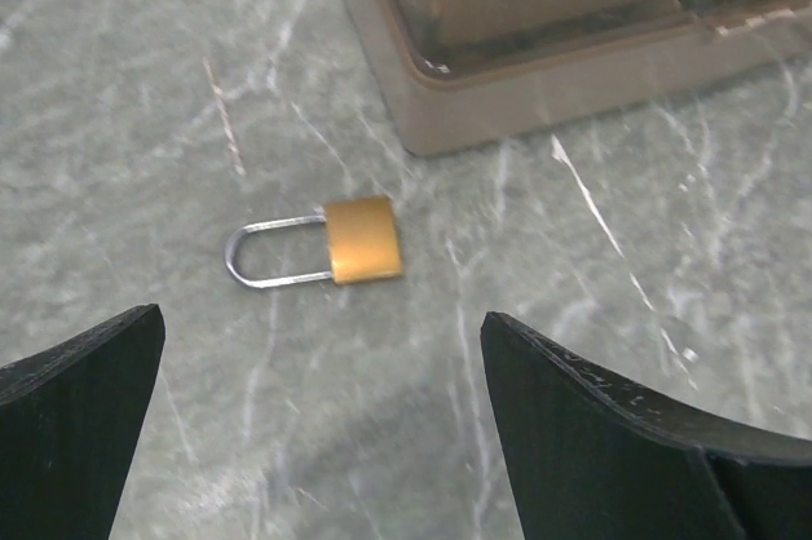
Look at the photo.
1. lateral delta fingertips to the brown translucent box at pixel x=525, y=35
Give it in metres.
0.098 metres to the right
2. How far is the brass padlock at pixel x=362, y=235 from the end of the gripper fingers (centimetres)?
22.3 centimetres
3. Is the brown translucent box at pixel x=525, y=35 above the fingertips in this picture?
yes
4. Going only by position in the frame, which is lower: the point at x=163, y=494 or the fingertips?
the point at x=163, y=494
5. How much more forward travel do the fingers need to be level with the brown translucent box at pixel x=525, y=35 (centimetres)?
18.9 centimetres
